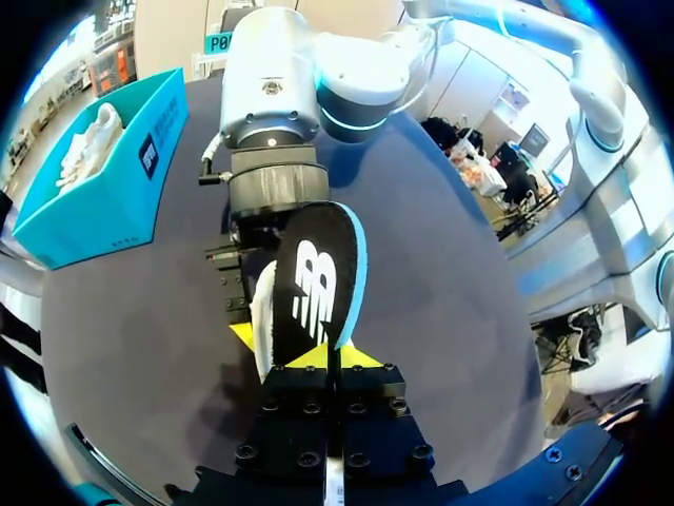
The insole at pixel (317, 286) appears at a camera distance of 114 mm.
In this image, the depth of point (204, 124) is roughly 358 mm.
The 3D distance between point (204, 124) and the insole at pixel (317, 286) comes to 476 mm.
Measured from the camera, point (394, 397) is 69 mm away.
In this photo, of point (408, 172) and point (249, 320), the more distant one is point (408, 172).
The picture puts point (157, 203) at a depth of 253 mm.
